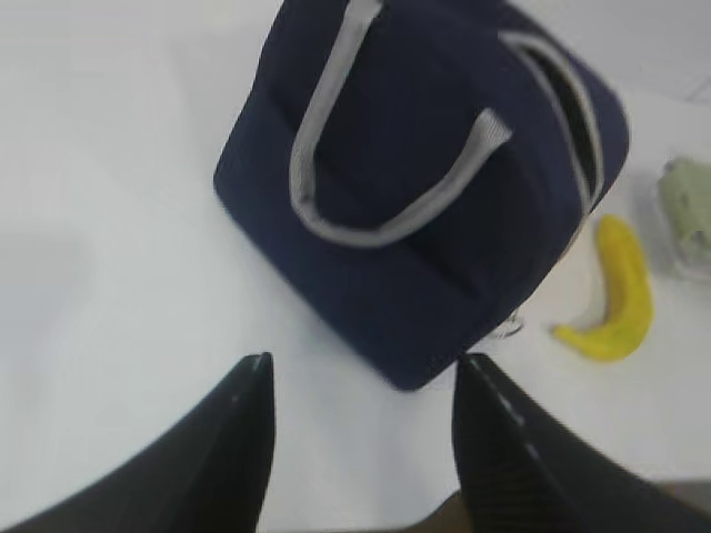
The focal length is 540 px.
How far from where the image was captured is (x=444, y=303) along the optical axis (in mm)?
321

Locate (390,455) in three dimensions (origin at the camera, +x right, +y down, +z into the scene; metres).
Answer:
(0.023, 0.138, 0.365)

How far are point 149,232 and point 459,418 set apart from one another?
1.028 feet

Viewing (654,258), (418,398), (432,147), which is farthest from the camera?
(654,258)

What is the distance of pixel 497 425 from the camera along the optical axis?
10.4 centimetres

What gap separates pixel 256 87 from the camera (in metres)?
0.33

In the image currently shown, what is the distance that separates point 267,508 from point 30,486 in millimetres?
125

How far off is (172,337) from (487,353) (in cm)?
23.9

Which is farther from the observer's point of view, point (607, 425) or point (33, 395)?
point (607, 425)

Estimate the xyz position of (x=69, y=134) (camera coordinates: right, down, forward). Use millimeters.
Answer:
(-210, -83, 405)

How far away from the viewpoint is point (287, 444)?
1.128 ft

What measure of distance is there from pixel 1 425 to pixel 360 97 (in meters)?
0.26

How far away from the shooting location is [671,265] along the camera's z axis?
0.59 meters

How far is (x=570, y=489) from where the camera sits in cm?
7.6

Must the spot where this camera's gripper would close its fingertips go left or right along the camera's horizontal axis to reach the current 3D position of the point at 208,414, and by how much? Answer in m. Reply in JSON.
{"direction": "left", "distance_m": 0.029}

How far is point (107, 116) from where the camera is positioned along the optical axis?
42.6 cm

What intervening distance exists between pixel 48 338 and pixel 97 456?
0.251 ft

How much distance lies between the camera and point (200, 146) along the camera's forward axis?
444 millimetres

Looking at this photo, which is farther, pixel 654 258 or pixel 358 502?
pixel 654 258

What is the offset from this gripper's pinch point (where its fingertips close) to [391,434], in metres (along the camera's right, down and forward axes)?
(0.022, 0.092, 0.253)

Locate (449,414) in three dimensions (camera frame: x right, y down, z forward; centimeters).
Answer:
(6.8, 12.1, 39.7)

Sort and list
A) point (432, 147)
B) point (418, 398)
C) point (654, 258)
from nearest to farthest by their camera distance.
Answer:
point (432, 147) < point (418, 398) < point (654, 258)

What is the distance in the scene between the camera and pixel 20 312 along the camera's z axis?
32.7 cm

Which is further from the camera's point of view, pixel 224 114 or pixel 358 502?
pixel 224 114

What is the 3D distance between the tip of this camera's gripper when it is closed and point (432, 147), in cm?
18.3

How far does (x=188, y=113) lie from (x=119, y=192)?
100 millimetres

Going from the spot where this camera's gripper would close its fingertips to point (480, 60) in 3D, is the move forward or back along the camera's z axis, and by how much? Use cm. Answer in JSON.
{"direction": "forward", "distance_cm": 14.1}
